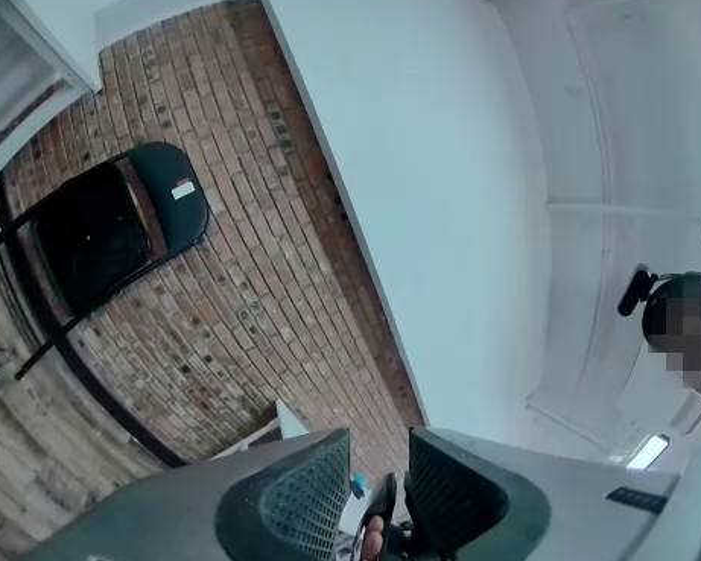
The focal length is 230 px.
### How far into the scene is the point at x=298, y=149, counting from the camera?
~897 millimetres

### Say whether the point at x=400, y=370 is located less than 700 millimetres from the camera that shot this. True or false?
false

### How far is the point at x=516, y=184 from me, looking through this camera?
~1220 millimetres

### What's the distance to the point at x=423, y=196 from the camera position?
~979 millimetres

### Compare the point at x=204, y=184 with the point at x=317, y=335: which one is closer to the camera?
the point at x=204, y=184

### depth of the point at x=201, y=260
~819 millimetres

